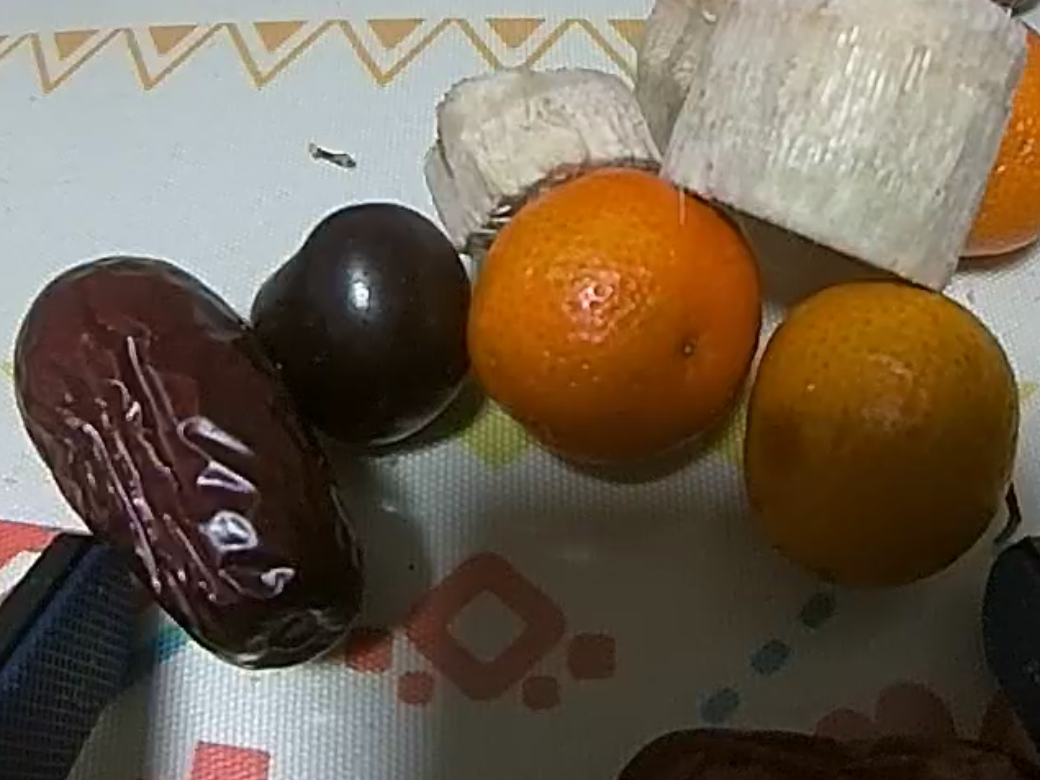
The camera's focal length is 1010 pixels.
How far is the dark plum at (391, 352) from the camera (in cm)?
11.6
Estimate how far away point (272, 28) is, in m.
0.170
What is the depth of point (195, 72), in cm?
16.4
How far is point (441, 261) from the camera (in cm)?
11.2
